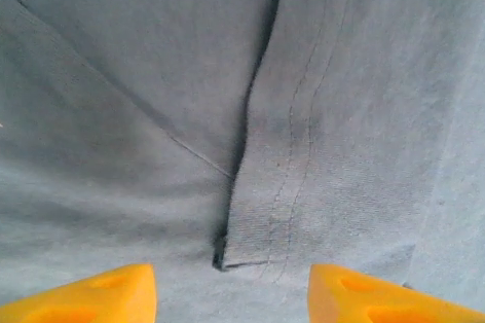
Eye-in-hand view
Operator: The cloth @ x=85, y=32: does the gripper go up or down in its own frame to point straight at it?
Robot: up
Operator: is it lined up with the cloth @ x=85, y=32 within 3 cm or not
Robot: no
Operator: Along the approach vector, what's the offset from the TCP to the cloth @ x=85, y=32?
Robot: 1.0 in
